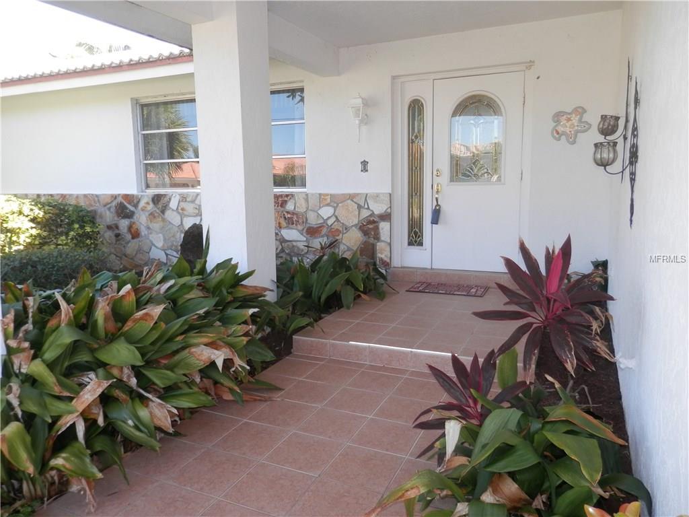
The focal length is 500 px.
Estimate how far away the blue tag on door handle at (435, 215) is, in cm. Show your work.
Opposite edges: (437, 203), (434, 225)
Physical size ≈ 23.4 cm
Size in pixels = sqrt((437 - 434)^2 + (225 - 203)^2) = 22 px
Depth = focal length * physical size / size in pixels = 500 * 23.4 / 22 = 531.8 cm
